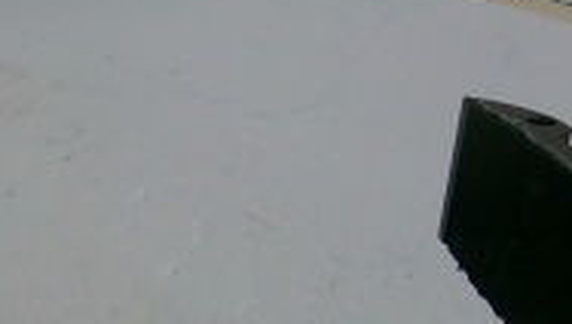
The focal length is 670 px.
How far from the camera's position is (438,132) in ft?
1.092

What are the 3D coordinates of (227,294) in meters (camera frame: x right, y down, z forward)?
(-0.021, 0.048, 0.237)

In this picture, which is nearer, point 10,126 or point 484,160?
point 484,160

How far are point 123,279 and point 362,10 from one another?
25.7 centimetres

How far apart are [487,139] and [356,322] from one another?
0.141 meters

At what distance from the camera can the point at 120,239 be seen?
0.818ft

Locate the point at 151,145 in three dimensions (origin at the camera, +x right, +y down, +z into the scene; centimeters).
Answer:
(-6.1, -0.8, 29.8)

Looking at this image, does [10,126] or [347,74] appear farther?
[347,74]

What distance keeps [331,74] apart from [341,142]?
0.059 metres

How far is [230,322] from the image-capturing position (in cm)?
22.8

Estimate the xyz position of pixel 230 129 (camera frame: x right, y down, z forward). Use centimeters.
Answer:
(-2.7, -1.5, 31.4)

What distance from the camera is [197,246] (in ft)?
0.832

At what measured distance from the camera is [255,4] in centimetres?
41.8

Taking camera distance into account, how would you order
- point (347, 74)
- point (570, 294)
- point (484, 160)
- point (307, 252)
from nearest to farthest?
point (570, 294) → point (484, 160) → point (307, 252) → point (347, 74)

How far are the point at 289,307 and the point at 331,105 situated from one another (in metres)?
0.132

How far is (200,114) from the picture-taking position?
32.1 centimetres

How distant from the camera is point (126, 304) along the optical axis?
0.227m

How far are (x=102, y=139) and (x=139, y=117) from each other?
0.96 inches

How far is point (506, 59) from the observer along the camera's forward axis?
1.302ft

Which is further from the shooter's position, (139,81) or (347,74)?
(347,74)

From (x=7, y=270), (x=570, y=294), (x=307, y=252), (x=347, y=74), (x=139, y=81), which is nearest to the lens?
(x=570, y=294)

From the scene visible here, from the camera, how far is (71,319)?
0.714ft
